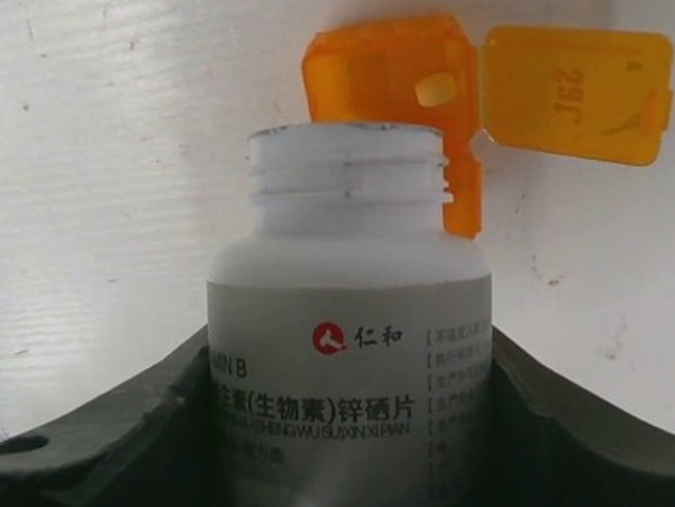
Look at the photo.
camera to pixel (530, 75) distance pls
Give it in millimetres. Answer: 132 mm
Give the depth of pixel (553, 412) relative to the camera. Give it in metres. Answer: 0.085 m
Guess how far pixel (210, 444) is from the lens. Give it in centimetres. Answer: 10.6 cm
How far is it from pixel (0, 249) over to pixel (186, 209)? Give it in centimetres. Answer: 6.3 cm
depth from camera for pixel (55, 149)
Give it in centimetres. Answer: 17.9 cm
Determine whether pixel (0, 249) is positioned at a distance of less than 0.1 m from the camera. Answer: No
